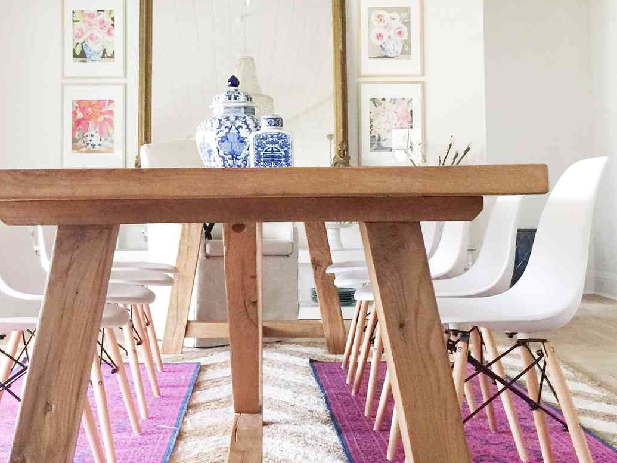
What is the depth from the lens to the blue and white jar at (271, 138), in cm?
189.6
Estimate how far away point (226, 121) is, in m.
1.957
